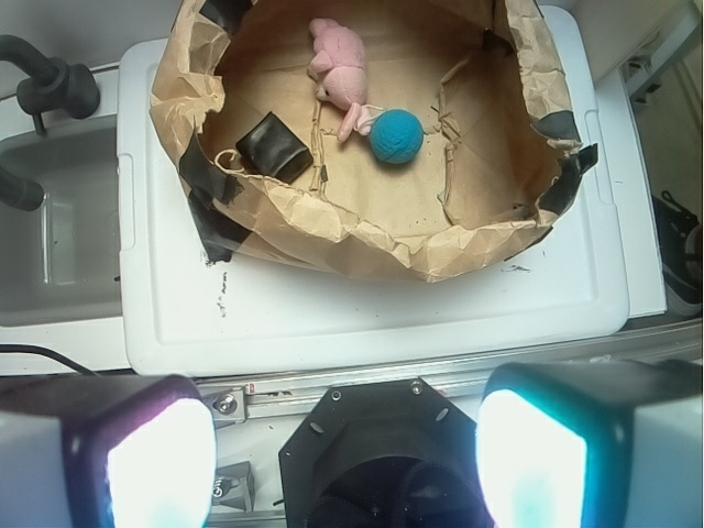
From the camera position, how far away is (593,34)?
27.2 centimetres

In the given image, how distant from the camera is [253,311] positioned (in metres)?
0.297

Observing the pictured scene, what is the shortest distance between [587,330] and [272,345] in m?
0.262

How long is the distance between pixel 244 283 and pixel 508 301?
8.56 inches

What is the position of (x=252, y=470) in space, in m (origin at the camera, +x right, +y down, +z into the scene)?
(-0.066, 0.163, 0.287)

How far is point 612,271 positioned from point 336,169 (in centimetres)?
24.9

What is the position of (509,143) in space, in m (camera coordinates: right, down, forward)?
(0.143, -0.102, 0.289)

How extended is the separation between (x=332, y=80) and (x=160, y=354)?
0.260 metres

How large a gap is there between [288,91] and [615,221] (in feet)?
0.994

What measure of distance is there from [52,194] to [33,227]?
38mm

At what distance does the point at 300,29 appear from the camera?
0.962 ft

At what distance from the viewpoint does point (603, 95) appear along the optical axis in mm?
294

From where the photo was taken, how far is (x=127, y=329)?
29.7 cm

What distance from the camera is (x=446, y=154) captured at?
11.70 inches

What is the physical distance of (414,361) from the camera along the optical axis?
294 millimetres

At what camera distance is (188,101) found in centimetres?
20.5

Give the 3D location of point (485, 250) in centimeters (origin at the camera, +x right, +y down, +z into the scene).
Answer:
(8.0, -1.0, 19.1)

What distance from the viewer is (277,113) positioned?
1.004 ft
